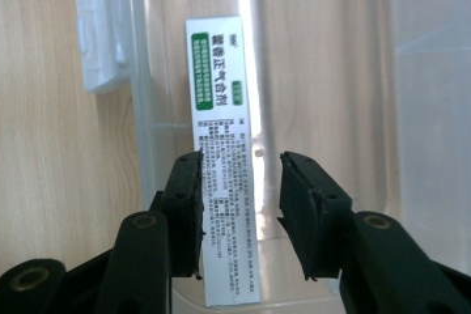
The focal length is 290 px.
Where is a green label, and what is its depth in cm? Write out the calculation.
Position in the image: (200, 38)
Endpoints: (199, 33), (204, 108)
Size in pixels = √((204 − 199)² + (108 − 33)²) = 75 px
Actual size ≈ 3.5 cm
Distance = focal length × actual size ÷ size in pixels = 290 × 3.5 ÷ 75 = 13.5 cm
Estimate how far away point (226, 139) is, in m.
0.137
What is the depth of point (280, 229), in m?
0.237
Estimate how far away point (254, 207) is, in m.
0.139
